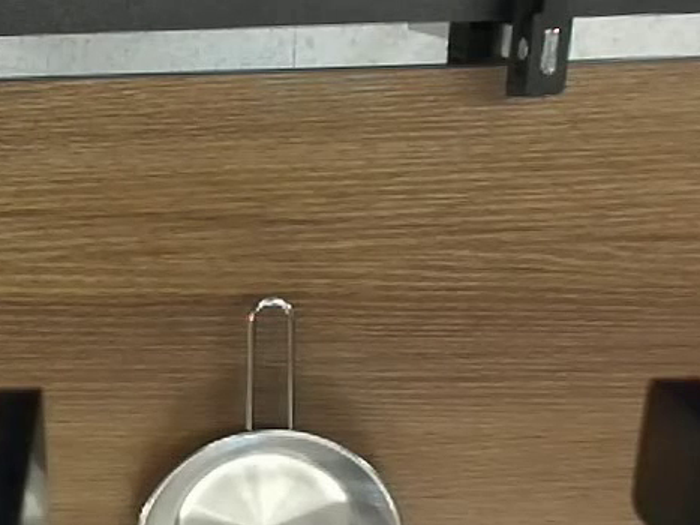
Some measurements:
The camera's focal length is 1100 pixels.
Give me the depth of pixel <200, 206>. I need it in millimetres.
520mm
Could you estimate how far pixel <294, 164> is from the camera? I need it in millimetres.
520mm
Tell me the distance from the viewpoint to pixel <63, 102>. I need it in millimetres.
496mm
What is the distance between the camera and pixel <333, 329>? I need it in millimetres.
548mm
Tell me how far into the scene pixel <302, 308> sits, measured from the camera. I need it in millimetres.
543mm
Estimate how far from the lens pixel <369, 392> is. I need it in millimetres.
561mm
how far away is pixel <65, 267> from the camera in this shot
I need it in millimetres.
520mm
